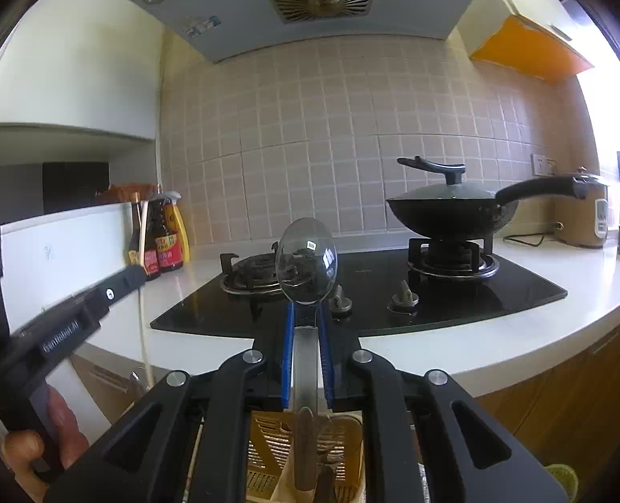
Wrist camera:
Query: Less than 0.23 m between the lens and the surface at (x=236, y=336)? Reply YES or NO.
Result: NO
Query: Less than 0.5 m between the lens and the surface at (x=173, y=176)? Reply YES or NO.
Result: NO
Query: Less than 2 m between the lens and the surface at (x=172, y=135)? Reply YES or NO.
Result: YES
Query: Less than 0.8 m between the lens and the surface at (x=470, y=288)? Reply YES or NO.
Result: YES
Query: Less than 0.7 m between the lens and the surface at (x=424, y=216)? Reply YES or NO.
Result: YES
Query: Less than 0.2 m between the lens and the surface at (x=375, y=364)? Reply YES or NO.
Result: YES
